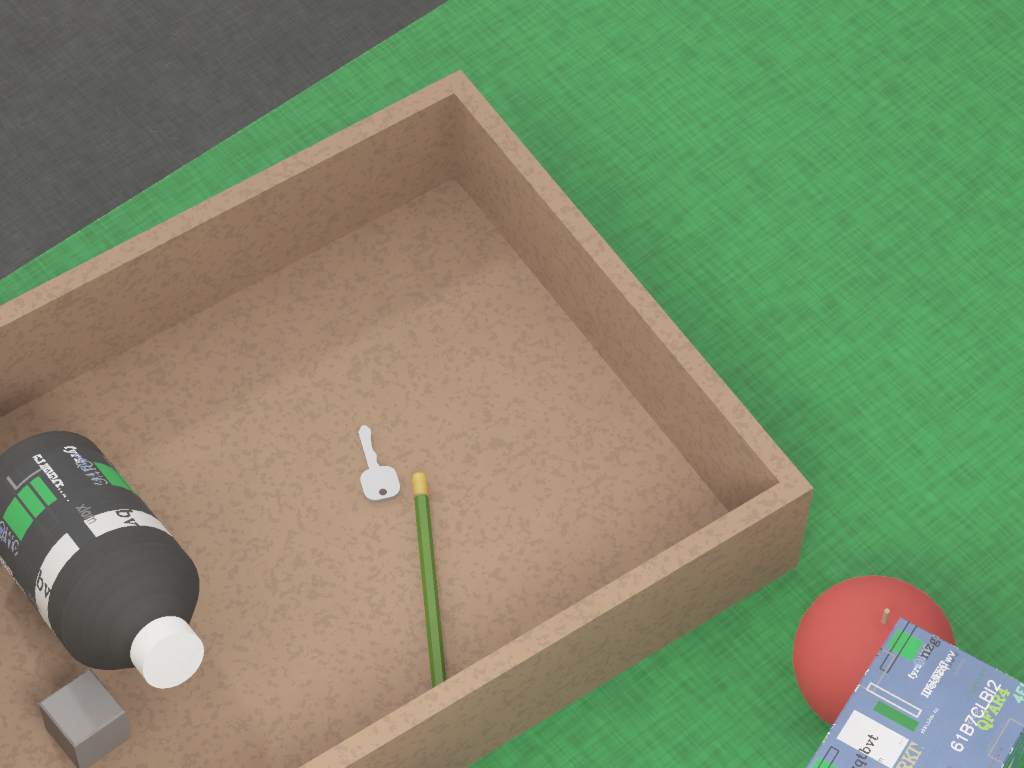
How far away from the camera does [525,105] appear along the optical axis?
5.073 feet

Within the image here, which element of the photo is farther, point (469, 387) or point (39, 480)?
point (469, 387)

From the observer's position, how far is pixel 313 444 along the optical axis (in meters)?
1.424

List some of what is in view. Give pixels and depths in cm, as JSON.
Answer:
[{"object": "pencil", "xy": [429, 579], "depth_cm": 137.6}, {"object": "key", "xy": [376, 474], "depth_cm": 141.1}]

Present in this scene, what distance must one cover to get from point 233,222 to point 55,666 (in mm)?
239

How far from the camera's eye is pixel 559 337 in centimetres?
146.1

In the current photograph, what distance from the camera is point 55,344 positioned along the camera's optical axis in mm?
1411

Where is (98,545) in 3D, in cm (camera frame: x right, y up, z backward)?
(-18.6, -7.3, -128.1)

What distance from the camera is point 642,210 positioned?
4.951 ft

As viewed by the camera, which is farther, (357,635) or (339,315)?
(339,315)

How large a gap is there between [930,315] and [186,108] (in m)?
1.005

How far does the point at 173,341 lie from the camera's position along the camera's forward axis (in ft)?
4.777

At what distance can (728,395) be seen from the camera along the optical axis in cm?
135.8

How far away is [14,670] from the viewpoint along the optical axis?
4.440ft

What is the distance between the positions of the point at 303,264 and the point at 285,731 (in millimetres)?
269

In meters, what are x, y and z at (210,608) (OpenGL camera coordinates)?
(-0.146, -0.108, -1.373)

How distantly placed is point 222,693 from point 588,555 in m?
0.191

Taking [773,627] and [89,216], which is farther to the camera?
[89,216]
